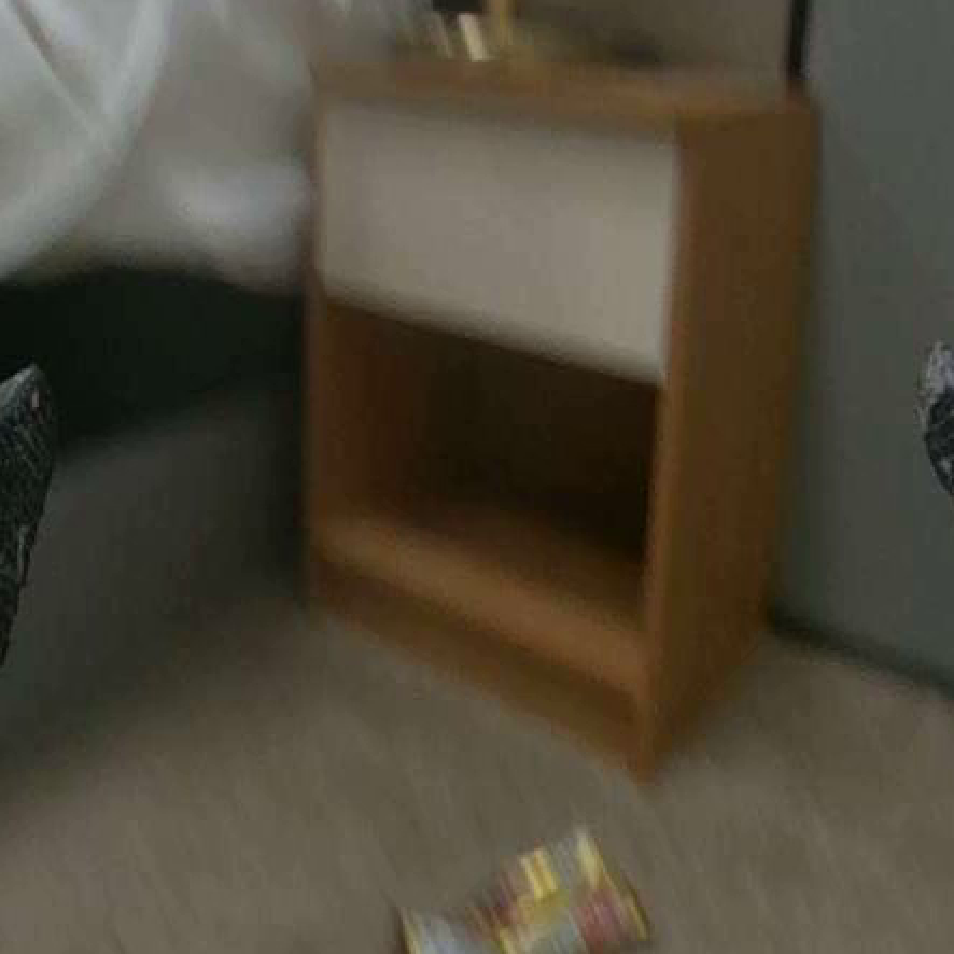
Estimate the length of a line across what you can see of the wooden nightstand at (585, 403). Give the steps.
Physical span ≈ 45.1 cm
Edges: (303, 372), (793, 426)
Apparent span = √((793 - 303)² + (426 - 372)²) = 493 px
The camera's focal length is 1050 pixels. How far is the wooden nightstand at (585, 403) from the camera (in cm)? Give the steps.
Distance = focal length · physical span / apparent span = 1050 · 45.1 / 493 = 96.1 cm
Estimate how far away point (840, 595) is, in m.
1.002
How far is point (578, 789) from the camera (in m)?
0.779
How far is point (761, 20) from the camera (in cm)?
97.8
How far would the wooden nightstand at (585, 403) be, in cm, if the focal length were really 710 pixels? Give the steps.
Distance = focal length · physical span / apparent span = 710 · 45.1 / 493 = 65.0 cm
